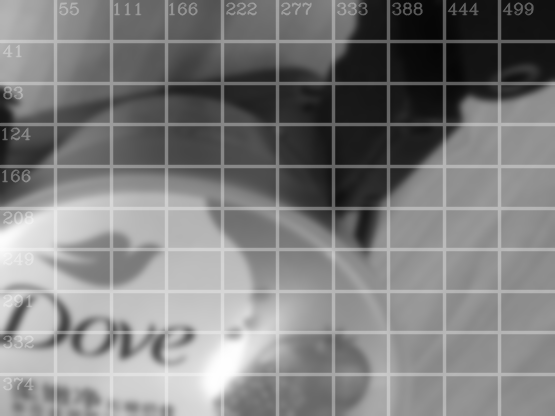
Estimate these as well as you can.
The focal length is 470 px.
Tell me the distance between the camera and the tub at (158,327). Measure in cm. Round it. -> The depth is 7 centimetres.
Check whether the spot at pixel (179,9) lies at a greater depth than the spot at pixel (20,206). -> Yes
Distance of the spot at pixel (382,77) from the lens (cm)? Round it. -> It's 7 centimetres away.
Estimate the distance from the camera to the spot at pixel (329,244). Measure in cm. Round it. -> Roughly 7 centimetres from the viewpoint.
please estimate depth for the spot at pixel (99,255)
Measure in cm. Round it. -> The spot at pixel (99,255) sits about 6 centimetres away.
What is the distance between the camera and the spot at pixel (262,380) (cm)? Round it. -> I'd say 8 centimetres.
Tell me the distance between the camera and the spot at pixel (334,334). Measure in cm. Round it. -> Estimated at 7 centimetres.
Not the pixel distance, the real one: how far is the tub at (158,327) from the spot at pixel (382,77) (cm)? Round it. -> About 5 centimetres.
